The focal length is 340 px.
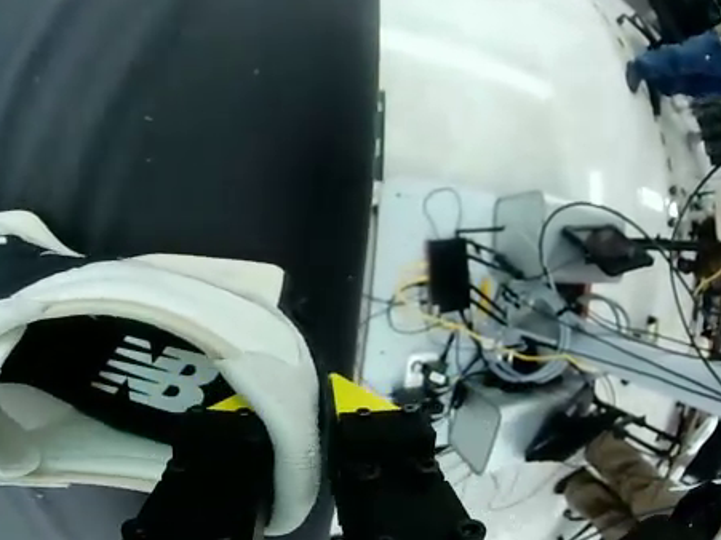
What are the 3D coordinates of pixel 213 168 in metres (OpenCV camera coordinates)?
(-0.075, -0.053, 0.157)

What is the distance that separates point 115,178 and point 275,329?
13.3 centimetres

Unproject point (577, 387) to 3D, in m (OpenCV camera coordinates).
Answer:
(0.671, 0.358, 0.826)

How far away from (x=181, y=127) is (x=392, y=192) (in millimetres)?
763

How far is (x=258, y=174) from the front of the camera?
0.537ft

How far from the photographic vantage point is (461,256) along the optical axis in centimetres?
90.4

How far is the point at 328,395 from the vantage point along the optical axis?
0.338ft

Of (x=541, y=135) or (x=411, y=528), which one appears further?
(x=541, y=135)

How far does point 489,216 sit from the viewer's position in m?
0.934

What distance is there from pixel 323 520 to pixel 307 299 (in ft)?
0.540

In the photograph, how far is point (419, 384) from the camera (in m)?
0.899

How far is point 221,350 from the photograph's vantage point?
0.086 metres

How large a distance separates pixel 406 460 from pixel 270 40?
20.8 cm

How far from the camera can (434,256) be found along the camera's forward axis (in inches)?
35.04

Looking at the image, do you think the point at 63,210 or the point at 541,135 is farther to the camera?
the point at 541,135

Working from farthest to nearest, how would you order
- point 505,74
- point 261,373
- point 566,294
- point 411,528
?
point 505,74, point 566,294, point 261,373, point 411,528

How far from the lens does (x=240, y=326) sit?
91 millimetres

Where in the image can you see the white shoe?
(115,321)
